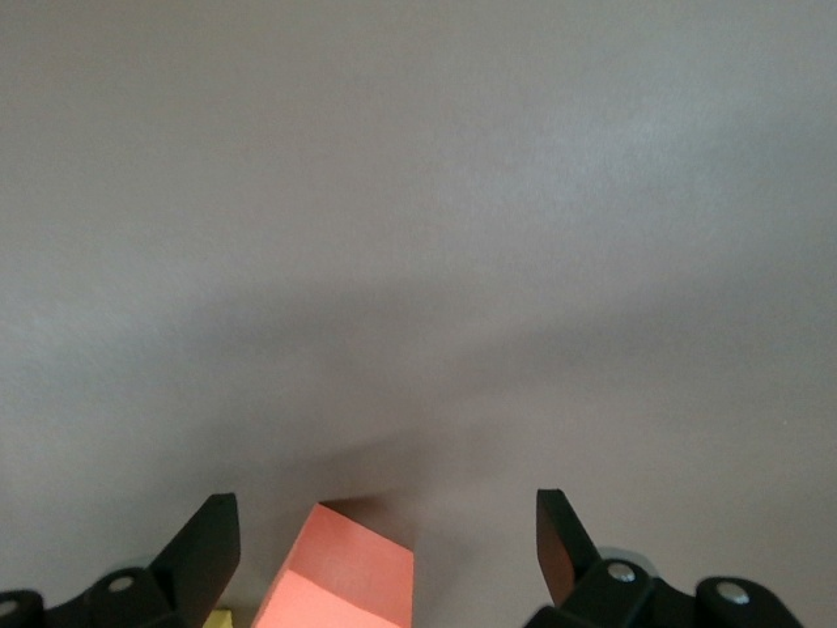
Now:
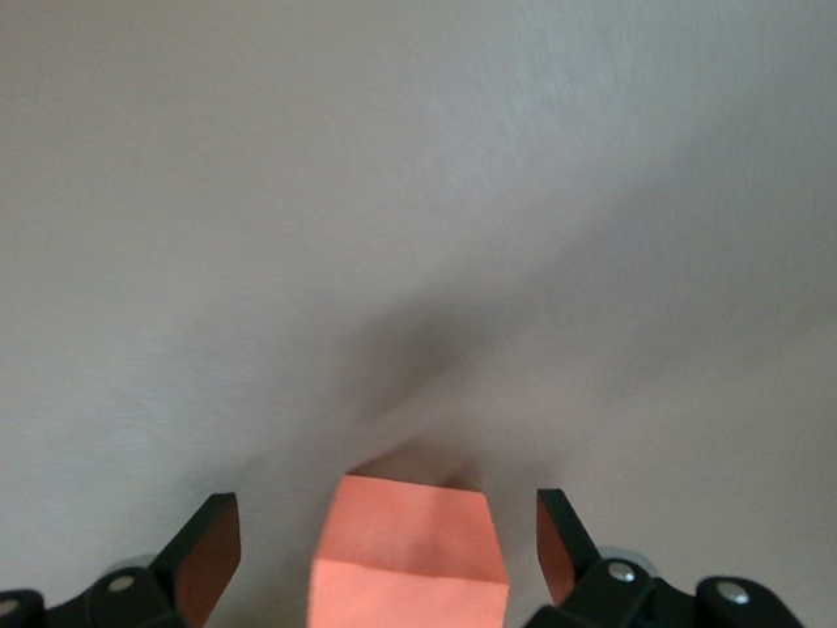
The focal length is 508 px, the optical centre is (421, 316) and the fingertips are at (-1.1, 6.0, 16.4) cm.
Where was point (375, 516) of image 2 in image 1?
[334, 546]
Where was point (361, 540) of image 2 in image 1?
[320, 564]
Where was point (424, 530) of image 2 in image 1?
[364, 569]
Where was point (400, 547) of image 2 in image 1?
[346, 578]
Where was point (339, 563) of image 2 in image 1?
[302, 578]
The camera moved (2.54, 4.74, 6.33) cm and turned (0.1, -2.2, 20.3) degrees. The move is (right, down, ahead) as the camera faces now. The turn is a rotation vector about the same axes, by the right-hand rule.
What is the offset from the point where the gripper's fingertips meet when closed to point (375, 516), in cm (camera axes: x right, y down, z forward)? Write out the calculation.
Match in image 1: (334, 546)
Lens distortion: small
Without the rotation = (334, 546) rotated by (-0.1, 2.2, -20.3) degrees = (438, 559)
Shift in x = 438 - 375 = 63 px
Pixels from centre = 438 - 421 = 17 px
Depth = (focal length × move right - pixels from centre × move ahead) / shift = (508 × 2.54 - 17 × 6.33) / 63 = (1290.32 - 107.61) / 63 = 1182.71 / 63 = 18.8 cm
Right of the camera = (x - centre x) × depth / focal length = (375 - 421) × 18.8 / 508 = -1.7 cm
Down from the camera = (y - centre y) × depth / focal length = (516 - 316) × 18.8 / 508 = 7.4 cm
Offset = (right, down, depth) - fingertips = (-1.7, 7.4, 18.8) - (-1.1, 6.0, 16.4) = (-0.6, 1.4, 2.4) cm
Between the fingers? no
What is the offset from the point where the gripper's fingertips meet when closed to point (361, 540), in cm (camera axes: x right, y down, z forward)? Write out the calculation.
Match in image 1: (320, 564)
Lens distortion: small
Without the rotation = (320, 564) rotated by (-0.1, 2.2, -20.3) degrees = (432, 580)
Shift in x = 432 - 361 = 71 px
Pixels from centre = 432 - 421 = 11 px
Depth = (focal length × move right - pixels from centre × move ahead) / shift = (508 × 2.54 - 11 × 6.33) / 71 = (1290.32 - 69.63) / 71 = 1220.69 / 71 = 17.2 cm
Right of the camera = (x - centre x) × depth / focal length = (361 - 421) × 17.2 / 508 = -2.0 cm
Down from the camera = (y - centre y) × depth / focal length = (540 - 316) × 17.2 / 508 = 7.6 cm
Offset = (right, down, depth) - fingertips = (-2.0, 7.6, 17.2) - (-1.1, 6.0, 16.4) = (-0.9, 1.6, 0.8) cm
Between the fingers? maybe
